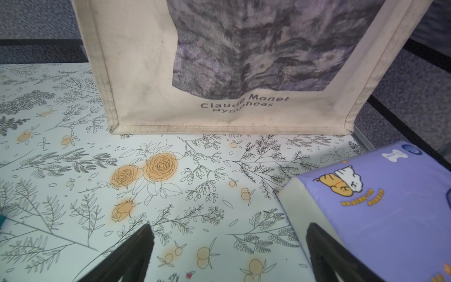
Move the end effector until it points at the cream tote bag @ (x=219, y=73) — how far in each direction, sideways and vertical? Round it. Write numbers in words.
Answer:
Left zero inches, then up three inches
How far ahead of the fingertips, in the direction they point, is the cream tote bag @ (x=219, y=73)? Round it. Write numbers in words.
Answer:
Four inches
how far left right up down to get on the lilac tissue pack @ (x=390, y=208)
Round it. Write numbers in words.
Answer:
Right four inches, then up zero inches
